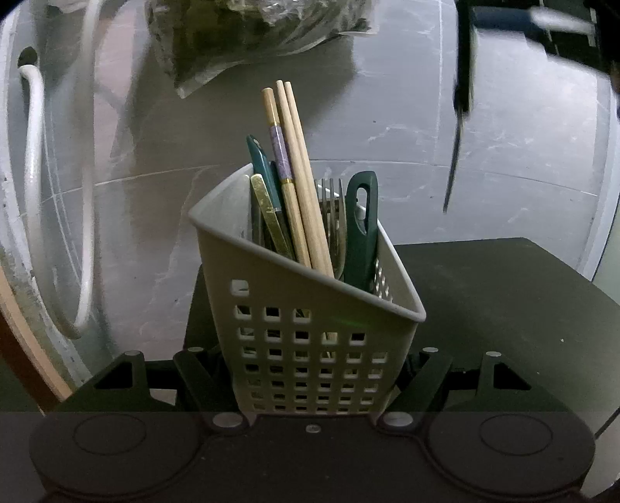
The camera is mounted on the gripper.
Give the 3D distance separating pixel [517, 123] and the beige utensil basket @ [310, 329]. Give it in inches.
23.2 inches
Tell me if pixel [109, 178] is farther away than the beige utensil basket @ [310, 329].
yes
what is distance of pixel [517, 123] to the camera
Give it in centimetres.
41.0 centimetres
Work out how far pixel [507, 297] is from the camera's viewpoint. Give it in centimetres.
34.0 centimetres
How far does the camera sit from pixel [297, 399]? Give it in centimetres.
10.9 centimetres
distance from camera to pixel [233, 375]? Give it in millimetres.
104 millimetres
